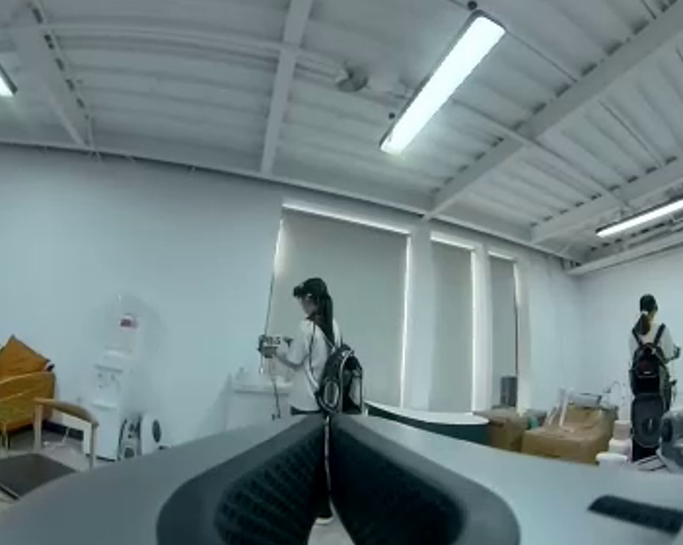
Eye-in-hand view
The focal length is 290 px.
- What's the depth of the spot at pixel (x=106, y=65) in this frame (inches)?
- Its depth is about 66.7 in.
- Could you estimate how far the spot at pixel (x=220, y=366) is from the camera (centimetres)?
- Estimated at 260.9 cm.
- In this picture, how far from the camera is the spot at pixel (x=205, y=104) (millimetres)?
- Somewhere near 2251 mm.
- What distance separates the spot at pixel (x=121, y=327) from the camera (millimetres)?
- It's about 2152 mm away.
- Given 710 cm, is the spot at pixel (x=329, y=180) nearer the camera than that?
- yes
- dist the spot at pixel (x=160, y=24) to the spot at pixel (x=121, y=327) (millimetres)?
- My estimate is 2416 mm.
